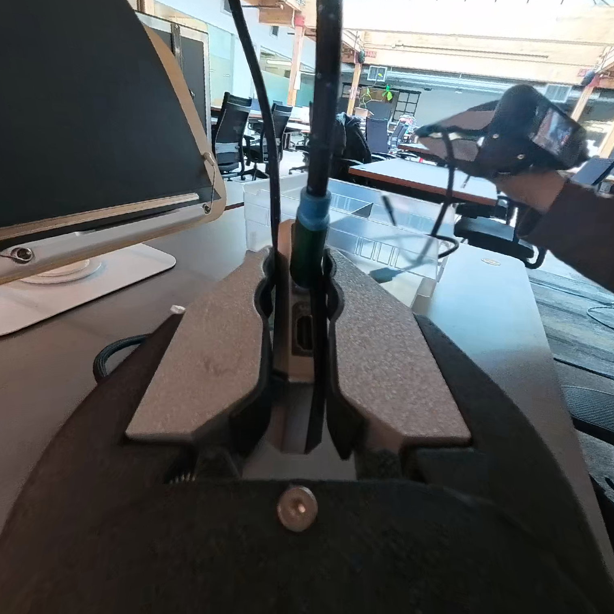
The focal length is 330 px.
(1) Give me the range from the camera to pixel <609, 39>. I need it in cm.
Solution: 452.5cm
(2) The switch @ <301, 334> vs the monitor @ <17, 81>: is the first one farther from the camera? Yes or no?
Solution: no
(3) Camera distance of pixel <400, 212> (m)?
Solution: 0.574m
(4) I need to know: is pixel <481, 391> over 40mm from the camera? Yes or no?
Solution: yes
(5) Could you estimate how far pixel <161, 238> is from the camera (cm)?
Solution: 49.9cm
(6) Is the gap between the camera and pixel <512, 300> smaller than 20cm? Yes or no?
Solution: no
